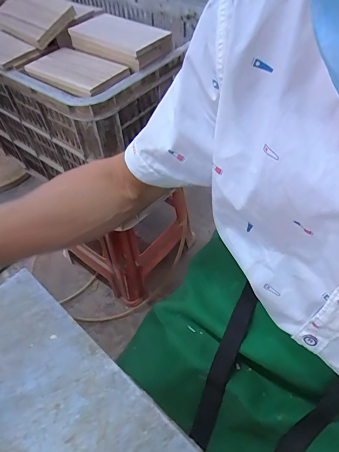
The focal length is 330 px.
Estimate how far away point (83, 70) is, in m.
0.51
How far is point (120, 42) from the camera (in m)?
0.53
